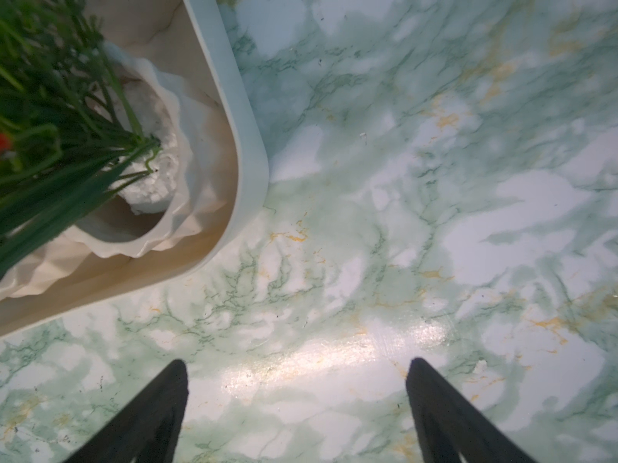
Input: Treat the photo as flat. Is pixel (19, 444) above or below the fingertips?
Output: below
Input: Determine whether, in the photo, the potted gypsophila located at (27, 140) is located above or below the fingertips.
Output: above
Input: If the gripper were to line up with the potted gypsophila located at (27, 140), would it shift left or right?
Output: left
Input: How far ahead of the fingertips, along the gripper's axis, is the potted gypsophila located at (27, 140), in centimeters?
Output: ~0.9 centimeters
